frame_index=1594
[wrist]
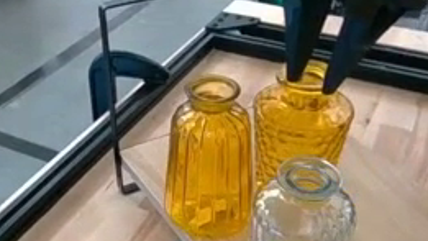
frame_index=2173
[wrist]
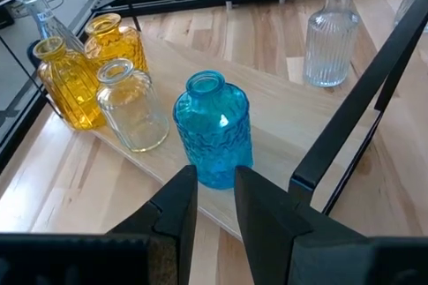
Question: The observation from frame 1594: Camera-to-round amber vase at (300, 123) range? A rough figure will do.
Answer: As far as I can tell, the round amber vase at (300, 123) is 356 mm from the camera.

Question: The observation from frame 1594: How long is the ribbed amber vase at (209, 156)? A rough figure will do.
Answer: The physical length of the ribbed amber vase at (209, 156) comes to roughly 119 mm.

